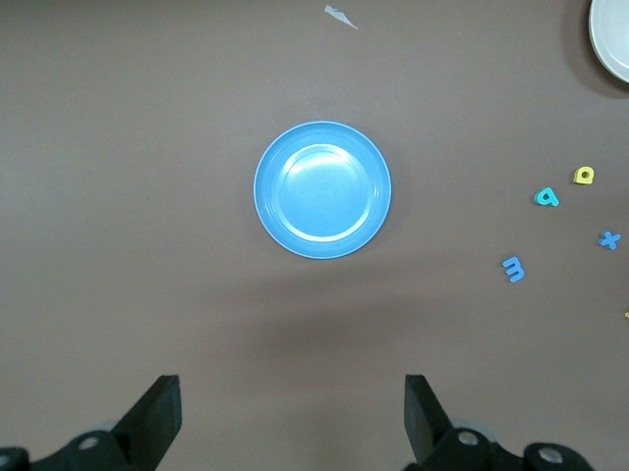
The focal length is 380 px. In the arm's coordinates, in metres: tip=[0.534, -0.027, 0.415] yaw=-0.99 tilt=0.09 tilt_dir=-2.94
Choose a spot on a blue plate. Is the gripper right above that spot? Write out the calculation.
Blue plate: pixel (321, 183)
Going straight down, the gripper lands at: (319, 235)
Error right in the picture: about 0.004 m
Error up in the picture: about 0.076 m
Picture right, in the arm's axes = (cos(yaw), sin(yaw)) = (cos(-0.99), sin(-0.99)) = (0.549, -0.836)
Picture up, in the arm's axes = (-sin(yaw), cos(yaw)) = (0.836, 0.549)
Move = error right * picture right + error up * picture up = 0.004 * (0.549, -0.836) + 0.076 * (0.836, 0.549) = (0.066, 0.038) m
Target = tip + move = (0.534, -0.027) + (0.066, 0.038) = (0.600, 0.011) m
Distance to move = sqrt(0.066^2 + 0.038^2) = 0.076 m
Lined up (within 0.02 m)? 0.076 >= 0.02, so no
